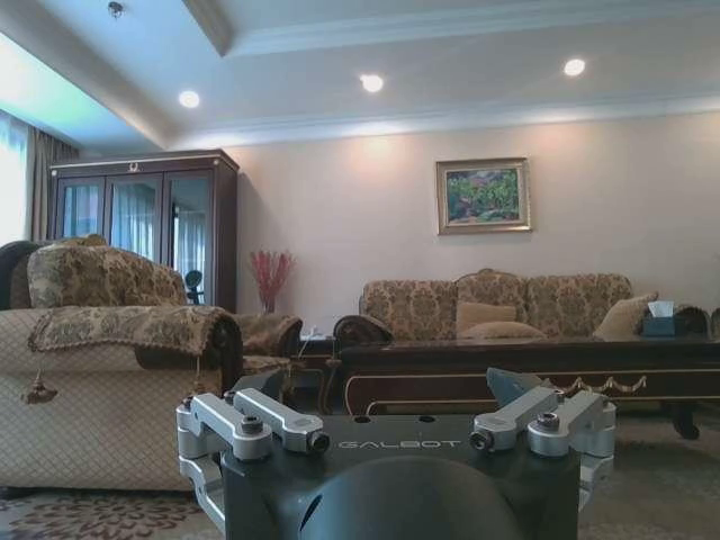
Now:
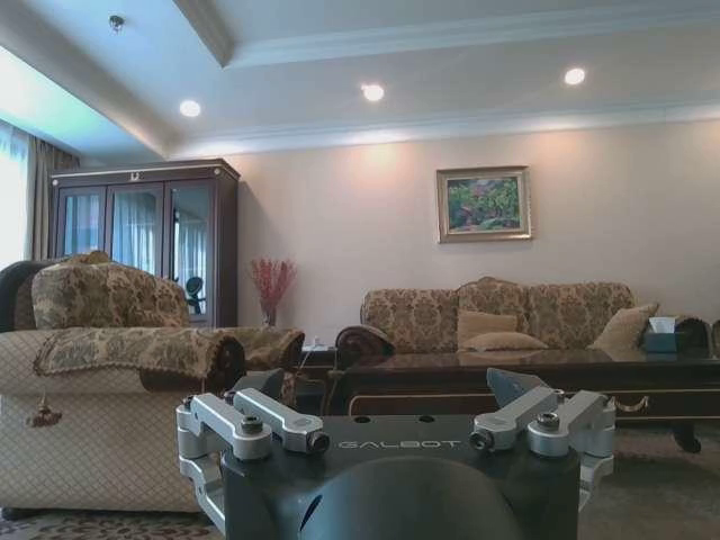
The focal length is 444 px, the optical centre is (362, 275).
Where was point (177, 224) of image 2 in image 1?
[176, 217]
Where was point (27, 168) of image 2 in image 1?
[26, 158]
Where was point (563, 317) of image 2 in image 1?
[562, 308]
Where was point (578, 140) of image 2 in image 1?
[578, 132]
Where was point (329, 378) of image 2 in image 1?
[327, 367]
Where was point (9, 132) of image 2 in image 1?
[8, 122]
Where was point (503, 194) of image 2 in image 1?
[502, 185]
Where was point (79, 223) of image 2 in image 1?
[78, 214]
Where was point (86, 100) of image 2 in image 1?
[84, 89]
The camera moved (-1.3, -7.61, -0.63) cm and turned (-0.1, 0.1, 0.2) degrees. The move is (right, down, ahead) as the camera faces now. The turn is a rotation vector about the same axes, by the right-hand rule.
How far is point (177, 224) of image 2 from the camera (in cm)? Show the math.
In image 1: (176, 217)
Lens distortion: small
Without the rotation = (176, 217) rotated by (0.1, -0.1, -0.2) degrees = (175, 217)
Disparity in y = 217 - 224 = -7 px, too small to triangulate
Estimated depth ≈ 372.5 cm
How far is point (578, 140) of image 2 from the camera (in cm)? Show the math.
In image 1: (578, 132)
Lens distortion: small
Without the rotation = (578, 132) rotated by (0.1, -0.1, -0.2) degrees = (577, 131)
Disparity in y = 131 - 140 = -9 px, too small to triangulate
Estimated depth ≈ 383.4 cm
